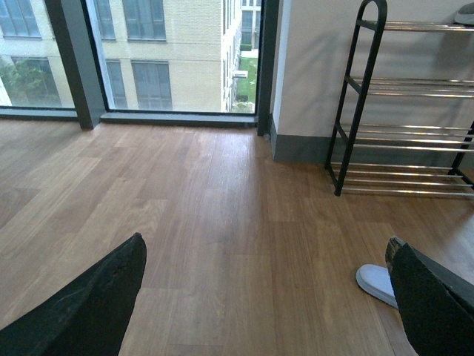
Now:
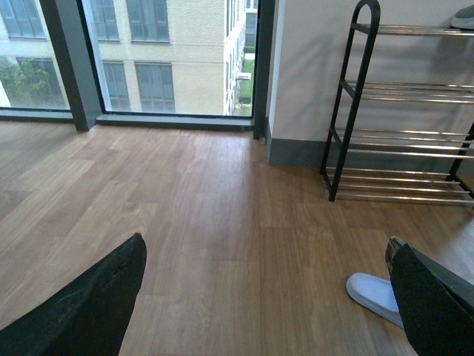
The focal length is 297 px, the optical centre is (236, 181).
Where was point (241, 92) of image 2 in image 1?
[237, 90]
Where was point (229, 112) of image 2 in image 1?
[226, 110]
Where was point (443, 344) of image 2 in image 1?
on the gripper
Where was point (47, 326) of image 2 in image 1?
on the gripper
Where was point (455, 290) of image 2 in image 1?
on the gripper
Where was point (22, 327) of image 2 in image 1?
on the gripper
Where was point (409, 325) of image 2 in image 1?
on the gripper
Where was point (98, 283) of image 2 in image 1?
on the gripper
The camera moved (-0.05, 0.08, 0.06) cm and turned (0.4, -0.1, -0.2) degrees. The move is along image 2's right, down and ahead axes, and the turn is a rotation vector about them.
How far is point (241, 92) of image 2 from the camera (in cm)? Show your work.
Match in image 1: (237, 90)
Lens distortion: small
With the camera's turn undone = (237, 90) rotated by (-0.4, 0.1, 0.2) degrees = (238, 92)
Disparity in x = 238 − 241 = -3 px, too small to triangulate
Depth by eye ≈ 154.8 cm
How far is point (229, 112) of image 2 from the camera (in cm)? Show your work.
Match in image 1: (226, 110)
Lens distortion: small
With the camera's turn undone = (226, 110) rotated by (-0.4, 0.1, 0.2) degrees = (227, 112)
Disparity in x = 227 − 229 = -2 px, too small to triangulate
Depth by eye ≈ 160.5 cm
